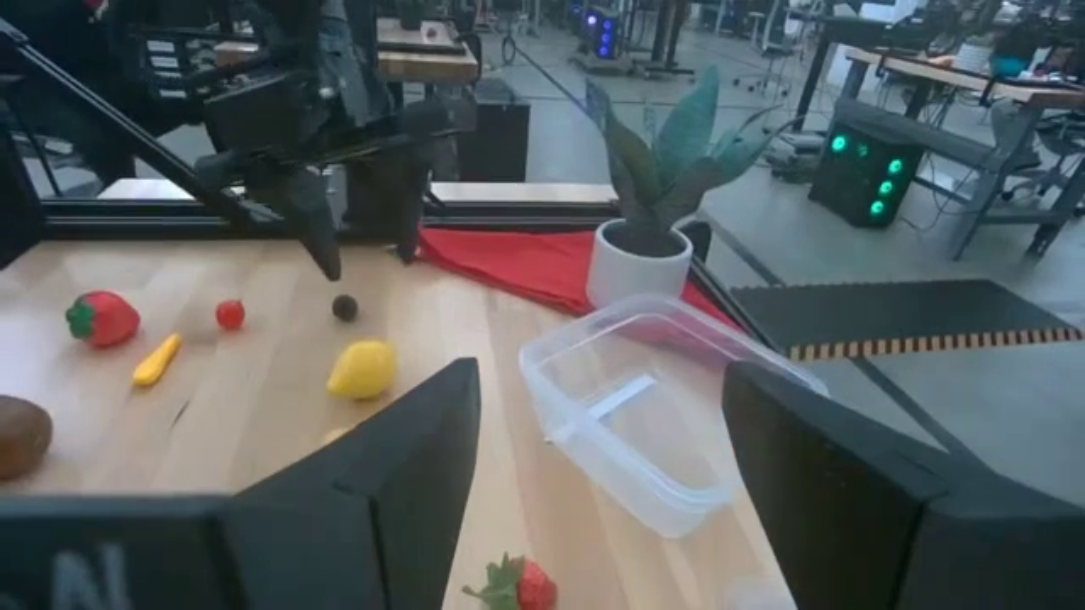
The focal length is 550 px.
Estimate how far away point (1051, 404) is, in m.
1.88
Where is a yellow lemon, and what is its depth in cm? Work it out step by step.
Position in the image: (363, 371)
Edge pixels: (333, 369), (394, 369)
Span in the image = 394 − 333 = 61 px
Physical span ≈ 4.5 cm
Distance from the camera = focal length × physical span / span in the image = 550 × 4.5 / 61 = 40.6 cm
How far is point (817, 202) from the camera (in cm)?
339.2
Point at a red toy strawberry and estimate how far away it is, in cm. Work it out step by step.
Position in the image: (104, 319)
Edge pixels: (103, 292), (103, 346)
Span in the image = 346 − 292 = 54 px
Physical span ≈ 4.5 cm
Distance from the camera = focal length × physical span / span in the image = 550 × 4.5 / 54 = 45.8 cm
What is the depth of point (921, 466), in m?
0.06
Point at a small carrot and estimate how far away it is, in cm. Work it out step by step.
Position in the image: (153, 366)
Edge pixels: (136, 385), (180, 340)
Span in the image = √((180 − 136)² + (385 − 340)²) = 63 px
Physical span ≈ 5.3 cm
Distance from the camera = focal length × physical span / span in the image = 550 × 5.3 / 63 = 46.3 cm
